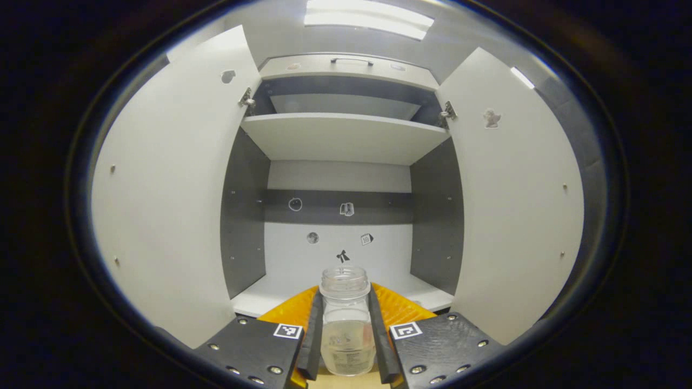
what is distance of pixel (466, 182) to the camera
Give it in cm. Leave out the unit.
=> 31.1
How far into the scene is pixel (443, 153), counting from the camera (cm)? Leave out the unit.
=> 40.5
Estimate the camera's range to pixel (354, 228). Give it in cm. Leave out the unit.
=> 55.8
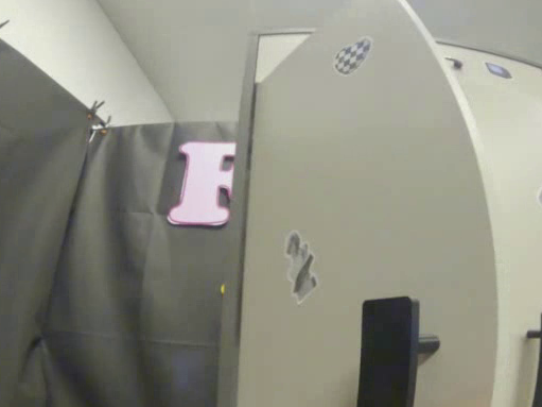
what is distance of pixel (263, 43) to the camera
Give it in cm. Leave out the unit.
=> 51.1
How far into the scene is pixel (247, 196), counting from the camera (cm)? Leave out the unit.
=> 40.4
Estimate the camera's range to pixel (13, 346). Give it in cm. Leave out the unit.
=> 62.6
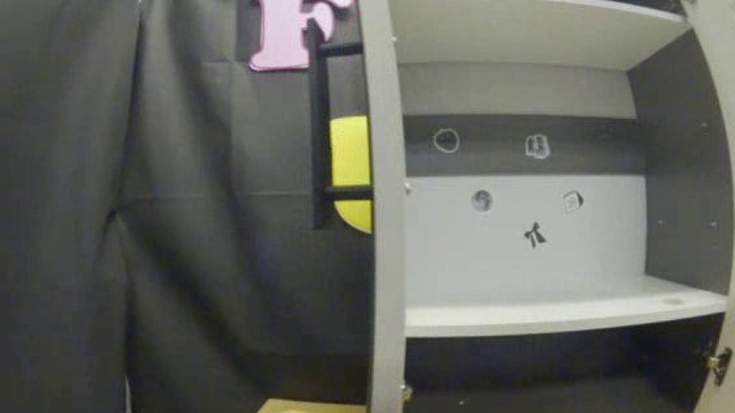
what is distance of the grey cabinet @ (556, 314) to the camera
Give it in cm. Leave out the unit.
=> 48.2
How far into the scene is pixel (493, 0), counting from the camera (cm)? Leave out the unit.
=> 50.6
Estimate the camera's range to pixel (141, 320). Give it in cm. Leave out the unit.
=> 92.2
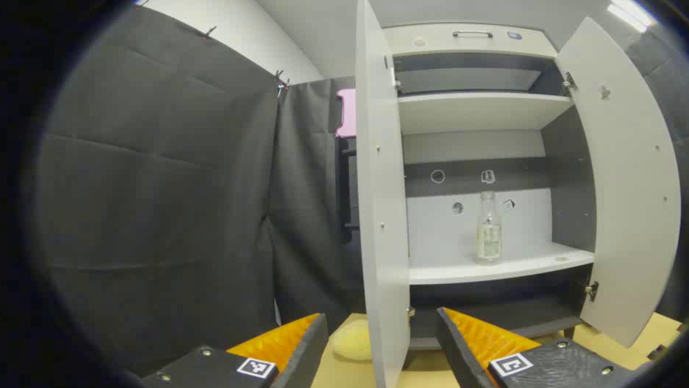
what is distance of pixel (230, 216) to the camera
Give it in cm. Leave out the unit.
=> 92.9
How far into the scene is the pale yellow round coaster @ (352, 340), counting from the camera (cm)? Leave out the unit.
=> 58.9
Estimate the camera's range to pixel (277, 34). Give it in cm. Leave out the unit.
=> 196.7
